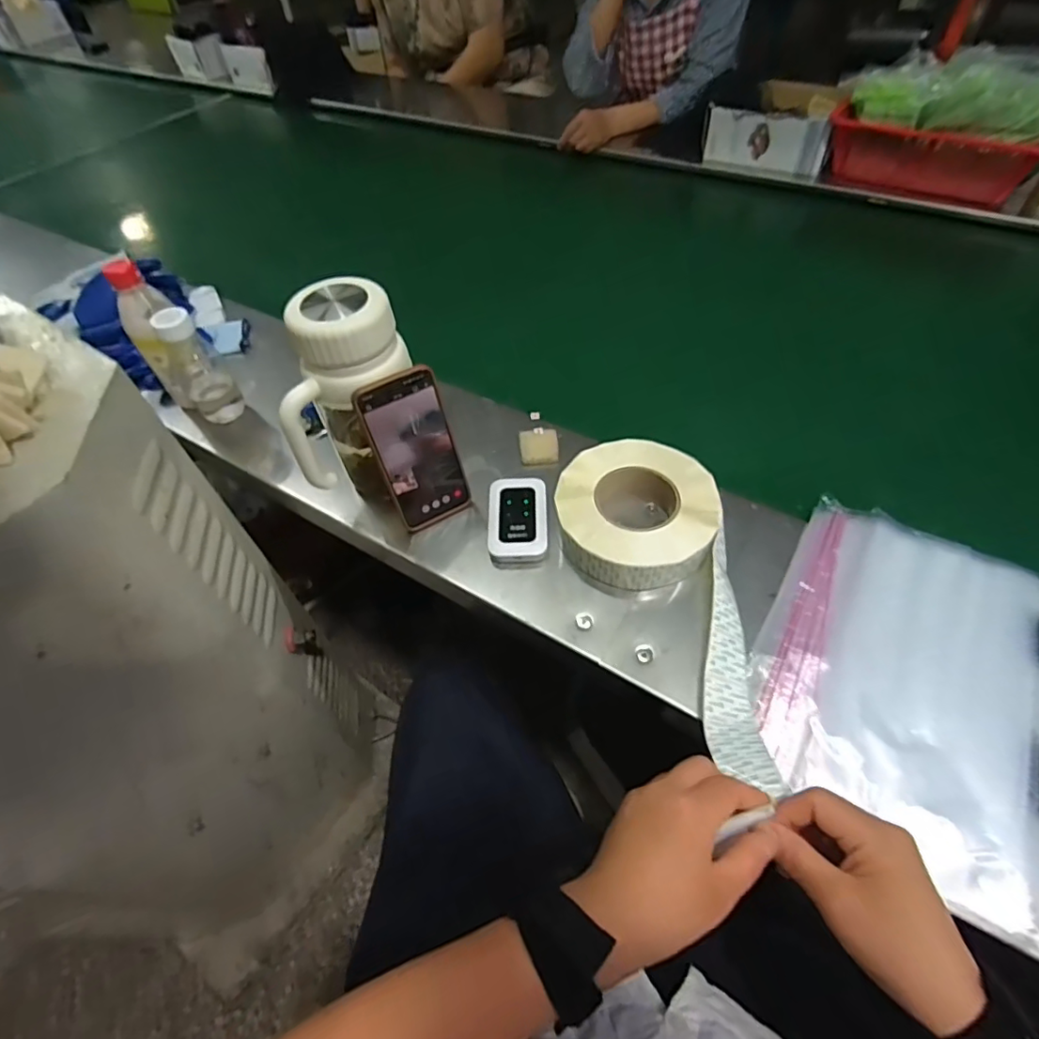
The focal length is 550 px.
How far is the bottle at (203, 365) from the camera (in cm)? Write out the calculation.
Opposite edges: (166, 308), (231, 422)
Physical size across the view ≈ 15.5 cm
Size in the image = √((231 − 166)² + (422 − 308)²) = 131 px
Depth = focal length × physical size / size in the image = 550 × 15.5 / 131 = 65.1 cm
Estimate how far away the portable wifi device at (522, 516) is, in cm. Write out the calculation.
Opposite edges: (518, 478), (518, 565)
Physical size across the view ≈ 8.9 cm
Size in the image = 565 − 478 = 87 px
Depth = focal length × physical size / size in the image = 550 × 8.9 / 87 = 56.3 cm
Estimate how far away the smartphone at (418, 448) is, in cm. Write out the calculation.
Opposite edges: (389, 378), (445, 518)
Physical size across the view ≈ 14.7 cm
Size in the image = √((445 − 389)² + (518 − 378)²) = 151 px
Depth = focal length × physical size / size in the image = 550 × 14.7 / 151 = 53.5 cm
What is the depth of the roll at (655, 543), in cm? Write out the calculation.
Opposite edges: (646, 439), (727, 775)
Physical size across the view ≈ 30.6 cm
Size in the image = √((727 − 646)² + (775 − 439)²) = 346 px
Depth = focal length × physical size / size in the image = 550 × 30.6 / 346 = 48.6 cm
